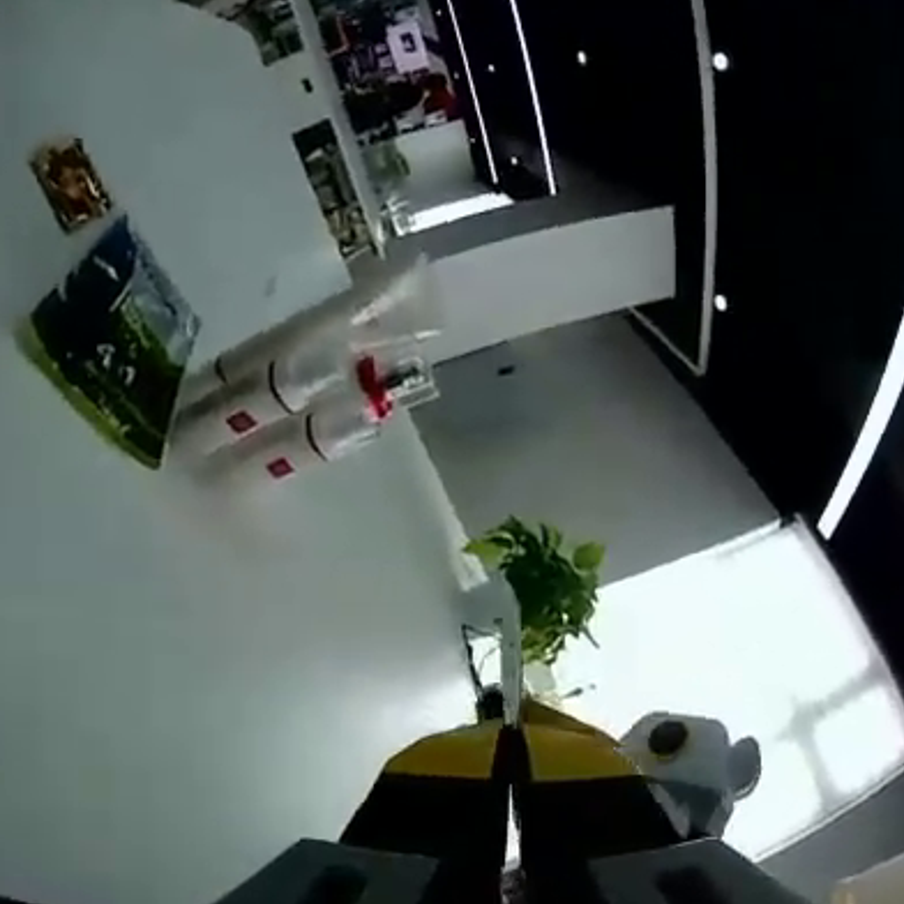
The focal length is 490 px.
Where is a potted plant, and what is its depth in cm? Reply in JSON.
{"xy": [554, 579], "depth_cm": 114.9}
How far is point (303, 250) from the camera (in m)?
0.68
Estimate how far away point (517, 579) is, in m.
1.15
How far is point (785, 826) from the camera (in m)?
1.74
